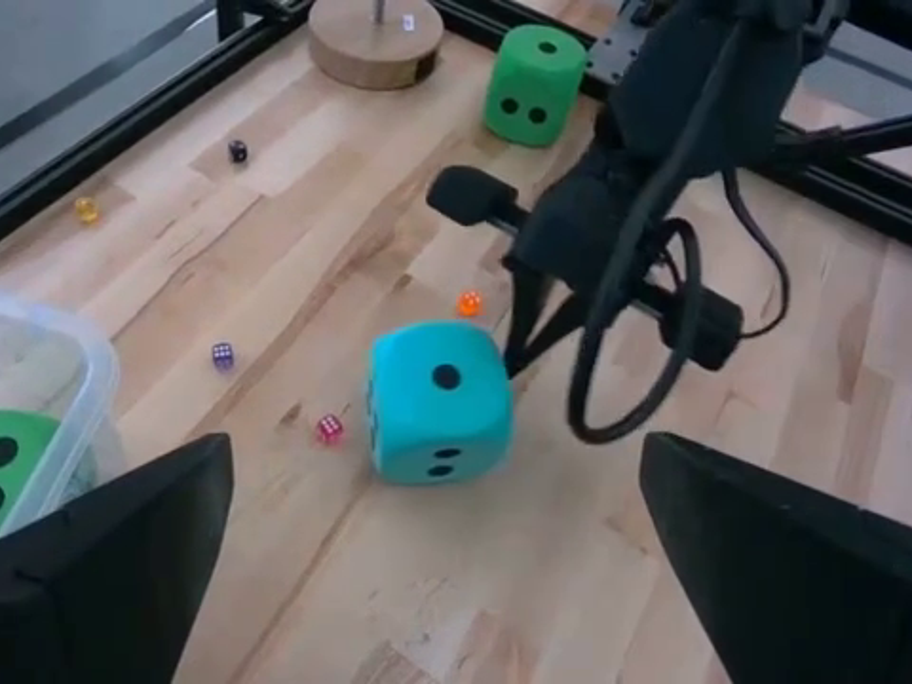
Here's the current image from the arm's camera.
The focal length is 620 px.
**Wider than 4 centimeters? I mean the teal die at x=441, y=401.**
yes

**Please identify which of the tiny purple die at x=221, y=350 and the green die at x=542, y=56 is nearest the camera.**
the tiny purple die

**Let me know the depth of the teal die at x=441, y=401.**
about 35 centimeters

